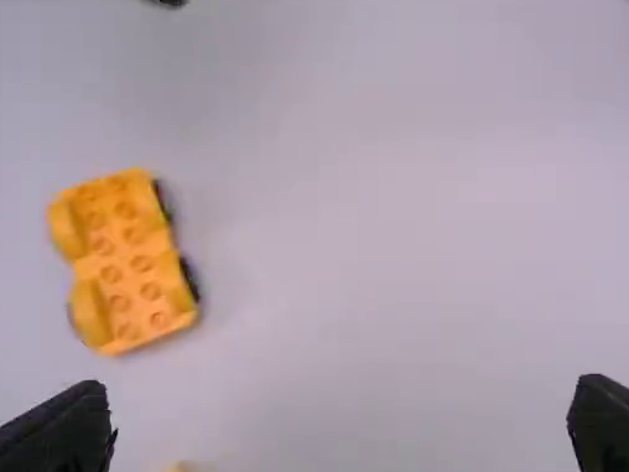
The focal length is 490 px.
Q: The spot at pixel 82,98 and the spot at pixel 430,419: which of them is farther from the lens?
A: The spot at pixel 82,98 is deeper.
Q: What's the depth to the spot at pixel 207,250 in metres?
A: 0.285 m, roughly.
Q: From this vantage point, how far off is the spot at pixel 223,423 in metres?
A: Approximately 0.259 m.
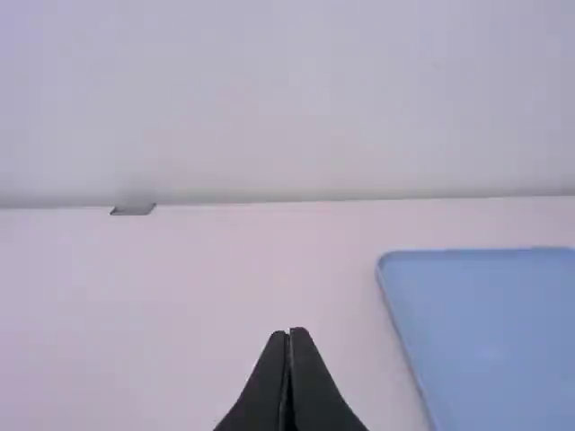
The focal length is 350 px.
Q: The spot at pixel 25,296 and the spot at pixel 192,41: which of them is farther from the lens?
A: The spot at pixel 192,41 is deeper.
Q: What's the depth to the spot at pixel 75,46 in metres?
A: 0.490 m, roughly.
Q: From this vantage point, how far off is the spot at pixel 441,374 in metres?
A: Approximately 0.302 m.
